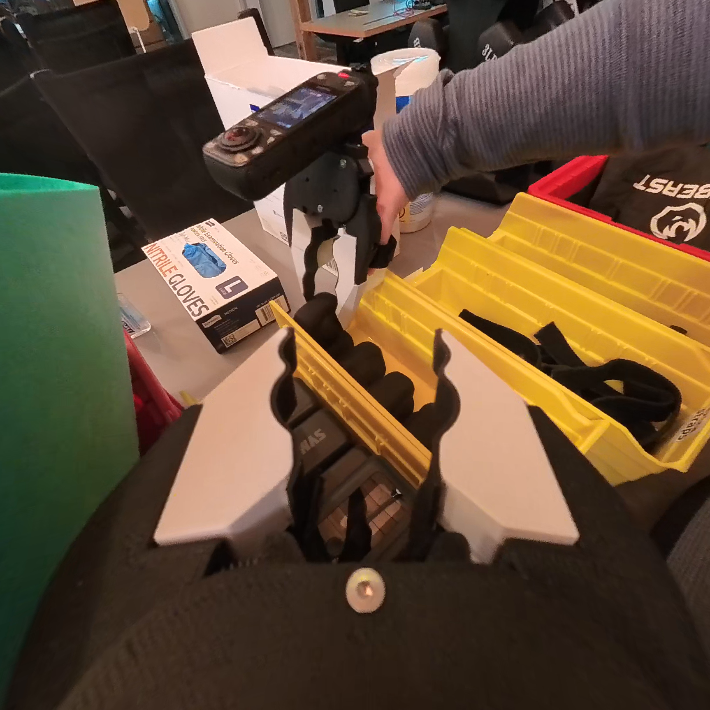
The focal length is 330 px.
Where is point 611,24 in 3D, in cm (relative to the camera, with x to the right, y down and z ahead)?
(14.9, -19.0, 19.1)

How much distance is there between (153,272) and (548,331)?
594 millimetres

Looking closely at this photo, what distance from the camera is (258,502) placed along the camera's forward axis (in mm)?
66

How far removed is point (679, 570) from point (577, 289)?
0.698 ft

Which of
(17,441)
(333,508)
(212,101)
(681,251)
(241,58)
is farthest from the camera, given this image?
(212,101)

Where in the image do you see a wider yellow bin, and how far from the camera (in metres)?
(616, 453), 0.223 metres

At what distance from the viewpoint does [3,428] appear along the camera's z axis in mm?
79

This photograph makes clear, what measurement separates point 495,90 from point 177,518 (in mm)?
297

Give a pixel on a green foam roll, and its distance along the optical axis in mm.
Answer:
[39,354], 100 mm

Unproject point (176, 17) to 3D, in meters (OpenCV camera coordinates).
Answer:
(-2.294, -4.374, 4.597)

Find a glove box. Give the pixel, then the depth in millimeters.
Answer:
(214, 277), 432 millimeters

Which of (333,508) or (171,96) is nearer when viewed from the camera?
(333,508)

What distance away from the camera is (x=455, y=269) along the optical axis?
0.40m

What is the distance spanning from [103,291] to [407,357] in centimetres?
26.8

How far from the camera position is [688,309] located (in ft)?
1.01

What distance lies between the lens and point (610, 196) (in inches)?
16.81

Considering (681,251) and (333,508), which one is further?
(681,251)

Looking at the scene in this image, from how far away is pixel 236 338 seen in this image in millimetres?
435

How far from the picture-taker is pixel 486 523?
6.2 cm

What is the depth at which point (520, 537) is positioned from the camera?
0.06m

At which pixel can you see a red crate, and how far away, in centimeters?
(564, 184), 41.4 centimeters
